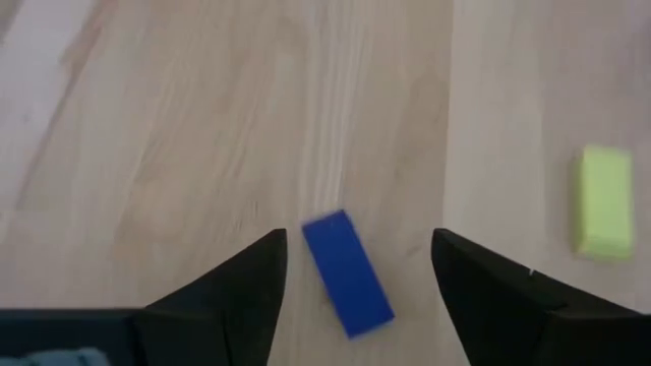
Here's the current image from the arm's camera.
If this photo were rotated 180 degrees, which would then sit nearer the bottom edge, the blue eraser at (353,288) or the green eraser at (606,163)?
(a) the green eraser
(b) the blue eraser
a
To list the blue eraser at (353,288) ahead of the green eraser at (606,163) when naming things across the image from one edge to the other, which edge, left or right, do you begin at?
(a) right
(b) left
b
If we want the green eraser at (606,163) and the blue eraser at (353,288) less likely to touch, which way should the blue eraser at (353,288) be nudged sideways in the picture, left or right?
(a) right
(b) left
b
